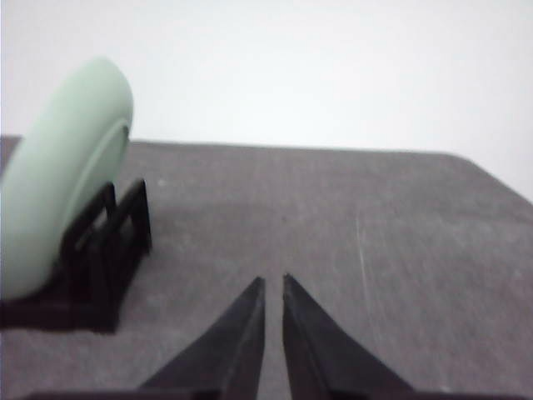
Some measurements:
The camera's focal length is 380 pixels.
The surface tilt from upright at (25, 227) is 7 degrees.
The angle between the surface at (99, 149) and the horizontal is 76 degrees.
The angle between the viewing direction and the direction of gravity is 64 degrees.
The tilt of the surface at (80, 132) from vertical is 8 degrees.
